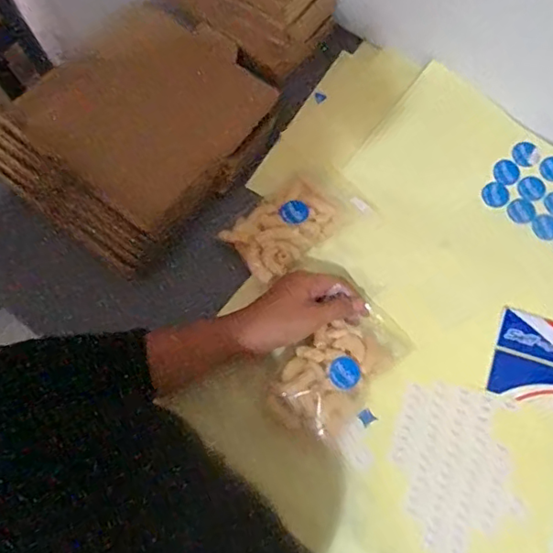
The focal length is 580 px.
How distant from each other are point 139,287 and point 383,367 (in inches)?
11.24

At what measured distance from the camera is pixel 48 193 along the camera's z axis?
62.0 centimetres

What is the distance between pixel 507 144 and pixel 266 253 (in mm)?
291

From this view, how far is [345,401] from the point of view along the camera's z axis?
0.543 meters

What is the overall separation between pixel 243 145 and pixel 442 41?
0.848ft

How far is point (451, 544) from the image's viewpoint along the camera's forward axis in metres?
0.521

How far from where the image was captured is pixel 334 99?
2.160 ft

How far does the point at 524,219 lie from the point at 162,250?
0.390 meters

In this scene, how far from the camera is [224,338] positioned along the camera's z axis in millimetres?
525

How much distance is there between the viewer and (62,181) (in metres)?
0.616

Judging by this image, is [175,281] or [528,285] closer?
[528,285]

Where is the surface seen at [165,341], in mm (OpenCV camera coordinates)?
(-99, 57, 515)

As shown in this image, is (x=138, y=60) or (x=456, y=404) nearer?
(x=456, y=404)

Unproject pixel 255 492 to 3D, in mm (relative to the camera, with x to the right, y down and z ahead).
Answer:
(-19, 195, 524)

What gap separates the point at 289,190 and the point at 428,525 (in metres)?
0.346

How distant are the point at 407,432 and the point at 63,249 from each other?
40.8cm

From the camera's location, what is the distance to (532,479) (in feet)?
1.742

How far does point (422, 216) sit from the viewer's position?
0.606 meters

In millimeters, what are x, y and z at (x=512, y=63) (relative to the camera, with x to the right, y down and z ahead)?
(262, -237, 644)

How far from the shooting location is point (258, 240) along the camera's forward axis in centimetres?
57.6
